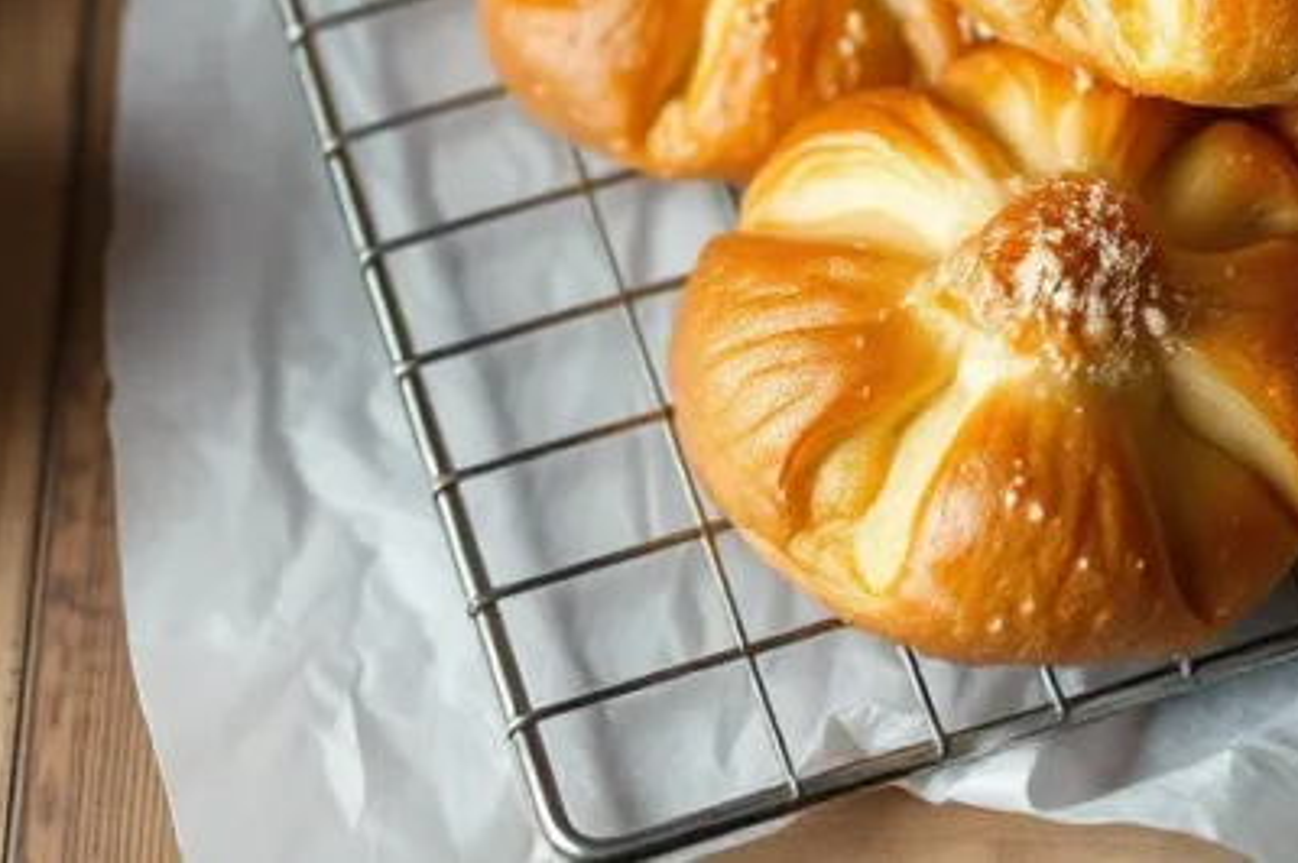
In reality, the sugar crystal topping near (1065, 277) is 1 inch wide.
